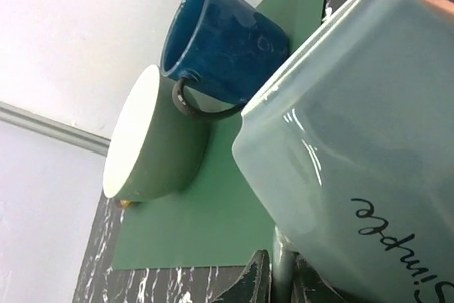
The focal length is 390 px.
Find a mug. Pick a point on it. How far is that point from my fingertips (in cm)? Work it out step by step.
Where the fingertips would meet: at (279, 261), depth ≈ 14.9 cm
Mug: at (223, 49), depth ≈ 31.3 cm
Forward = object depth - fingertip depth = 31.3 - 14.9 = 16.4 cm
Right of the fingertips ≈ -4.7 cm
Down from the fingertips ≈ -14.7 cm
Total distance = √(forward² + right² + down²) = √(16.4² + (-4.7)² + (-14.7)²) = 22.5 cm
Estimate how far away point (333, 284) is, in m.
0.10
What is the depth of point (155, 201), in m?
0.54
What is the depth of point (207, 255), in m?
0.37
